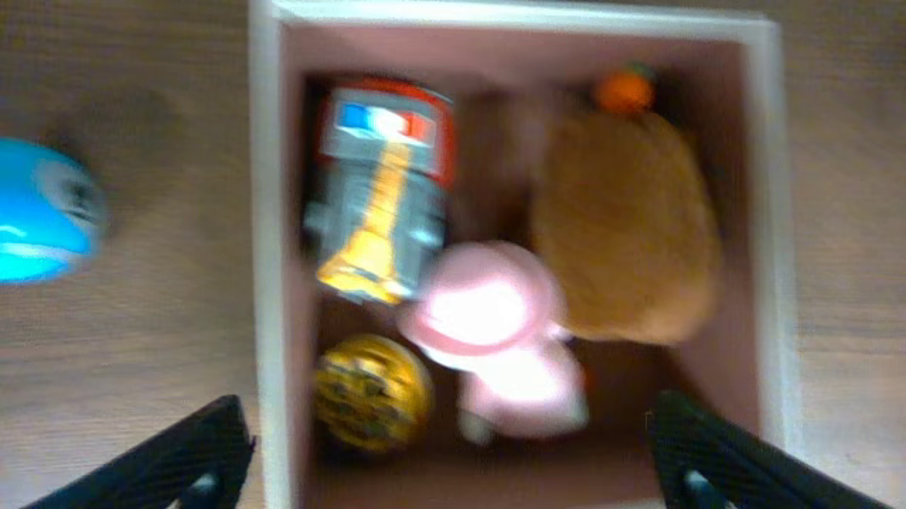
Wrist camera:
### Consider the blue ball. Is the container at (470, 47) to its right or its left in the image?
right

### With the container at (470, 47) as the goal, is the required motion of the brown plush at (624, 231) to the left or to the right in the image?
left

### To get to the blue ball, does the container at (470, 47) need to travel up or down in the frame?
down

